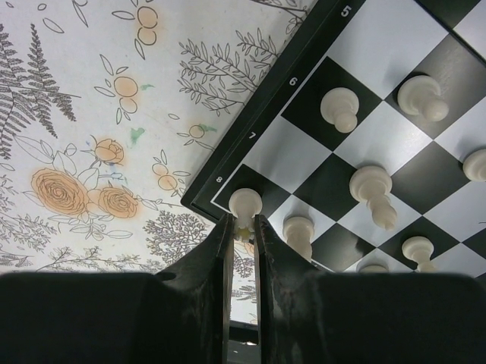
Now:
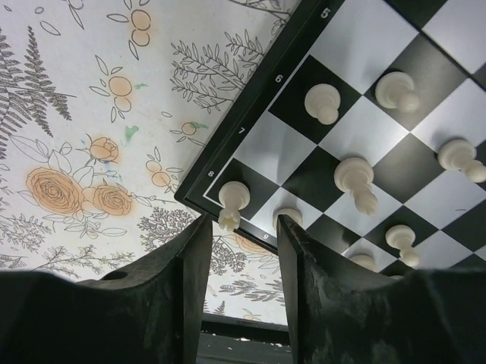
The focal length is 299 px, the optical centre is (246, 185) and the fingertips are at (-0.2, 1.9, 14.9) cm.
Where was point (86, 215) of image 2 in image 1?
[92, 217]
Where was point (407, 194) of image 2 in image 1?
[427, 205]
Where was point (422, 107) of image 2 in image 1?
[449, 114]
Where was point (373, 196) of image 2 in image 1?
[392, 210]
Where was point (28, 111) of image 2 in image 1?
[32, 111]
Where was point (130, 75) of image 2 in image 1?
[136, 75]
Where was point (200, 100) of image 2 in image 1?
[208, 102]
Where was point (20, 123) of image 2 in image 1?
[24, 124]
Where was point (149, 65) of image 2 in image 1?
[156, 65]
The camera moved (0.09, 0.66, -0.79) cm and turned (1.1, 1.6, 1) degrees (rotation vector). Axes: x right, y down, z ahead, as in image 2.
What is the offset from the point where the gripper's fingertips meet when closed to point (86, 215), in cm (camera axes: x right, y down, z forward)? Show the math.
Match in image 1: (92, 217)
Lens distortion: small
Without the rotation = (92, 217) rotated by (-1.1, -1.6, -1) degrees = (82, 226)
Parallax in y = 226 - 215 = 11 px
Pixels from centre = 226 - 185 = 41 px
Depth = (focal length × move down - pixels from centre × move ahead) / parallax = (299 × 0.66 - 41 × (-0.79)) / 11 = (197.34 - (-32.39)) / 11 = 229.73 / 11 = 20.9 cm
Right of the camera = (x - centre x) × depth / focal length = (86 - 246) × 20.9 / 299 = -11.2 cm
Down from the camera = (y - centre y) × depth / focal length = (215 - 185) × 20.9 / 299 = 2.1 cm
Offset = (right, down, depth) - fingertips = (-11.2, 2.1, 20.9) - (-0.2, 1.9, 14.9) = (-11.0, 0.2, 6.0) cm
Between the fingers? no
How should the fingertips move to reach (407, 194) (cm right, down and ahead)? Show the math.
Match in image 1: (427, 205)
Lens distortion: small
Without the rotation = (427, 205) rotated by (-1.1, -1.6, -1) degrees = (416, 207)
Parallax in y = 207 - 194 = 13 px
Pixels from centre = 207 - 185 = 22 px
Depth = (focal length × move down - pixels from centre × move ahead) / parallax = (299 × 0.66 - 22 × (-0.79)) / 13 = (197.34 - (-17.38)) / 13 = 214.72 / 13 = 16.5 cm
Right of the camera = (x - centre x) × depth / focal length = (407 - 246) × 16.5 / 299 = 8.9 cm
Down from the camera = (y - centre y) × depth / focal length = (194 - 185) × 16.5 / 299 = 0.5 cm
Offset = (right, down, depth) - fingertips = (8.9, 0.5, 16.5) - (-0.2, 1.9, 14.9) = (9.1, -1.4, 1.6) cm
Between the fingers? no
